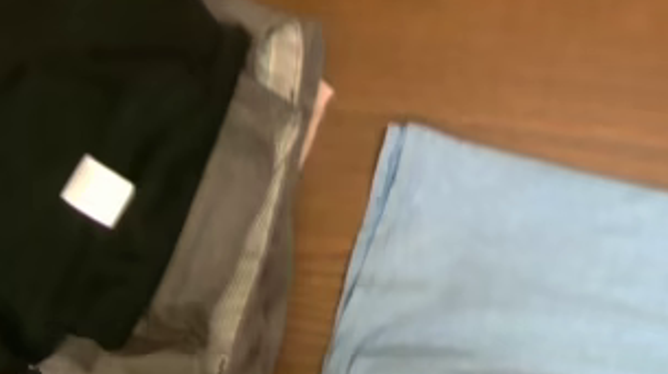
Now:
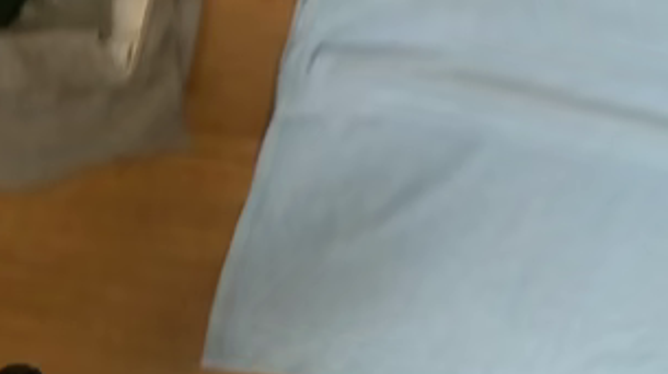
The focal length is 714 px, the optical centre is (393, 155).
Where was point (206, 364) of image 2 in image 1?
out of view
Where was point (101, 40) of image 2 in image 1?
[198, 358]
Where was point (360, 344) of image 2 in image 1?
out of view
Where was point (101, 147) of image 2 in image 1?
out of view
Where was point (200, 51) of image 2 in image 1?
[280, 344]
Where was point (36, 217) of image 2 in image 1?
out of view
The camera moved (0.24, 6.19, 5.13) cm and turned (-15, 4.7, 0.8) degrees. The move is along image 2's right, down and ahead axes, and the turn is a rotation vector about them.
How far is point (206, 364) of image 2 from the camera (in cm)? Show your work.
Match in image 1: out of view, so can't triangulate
Estimated depth ~ 41.5 cm
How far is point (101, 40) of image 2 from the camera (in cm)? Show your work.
Match in image 1: (198, 358)
Lens distortion: small
Corrected for the turn = (198, 358) rotated by (15, -4.7, -0.8) degrees = (144, 171)
Shift in y = 171 - 40 = 131 px
Pixels from centre = 171 - 155 = 16 px
Depth = (focal length * move down - pixels from centre * move ahead) / shift = (714 * 6.19 - 16 * 5.13) / 131 = (4419.66 - 82.08) / 131 = 4337.58 / 131 = 33.1 cm
